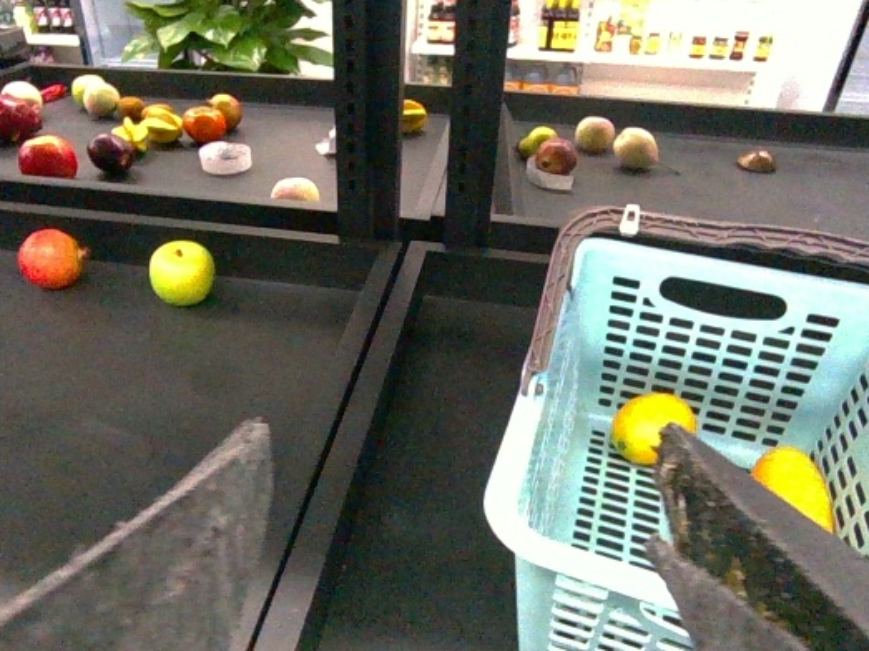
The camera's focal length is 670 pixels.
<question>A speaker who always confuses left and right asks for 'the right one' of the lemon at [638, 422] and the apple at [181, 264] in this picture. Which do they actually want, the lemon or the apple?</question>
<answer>the apple</answer>
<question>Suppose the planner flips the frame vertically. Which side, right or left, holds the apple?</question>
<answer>left</answer>
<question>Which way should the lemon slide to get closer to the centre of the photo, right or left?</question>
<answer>left</answer>
